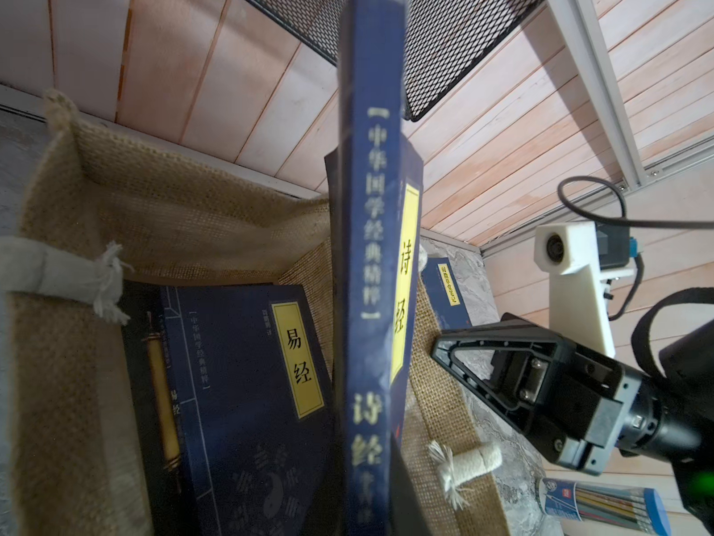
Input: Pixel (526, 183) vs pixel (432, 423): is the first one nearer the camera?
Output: No.
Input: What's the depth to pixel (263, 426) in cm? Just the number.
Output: 21.0
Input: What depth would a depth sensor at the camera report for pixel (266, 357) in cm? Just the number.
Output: 23.2
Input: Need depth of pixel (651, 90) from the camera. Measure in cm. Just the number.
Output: 47.2
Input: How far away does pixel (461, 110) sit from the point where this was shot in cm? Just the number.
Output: 44.0
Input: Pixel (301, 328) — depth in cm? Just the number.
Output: 26.9
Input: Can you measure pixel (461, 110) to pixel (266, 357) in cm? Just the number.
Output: 41.5
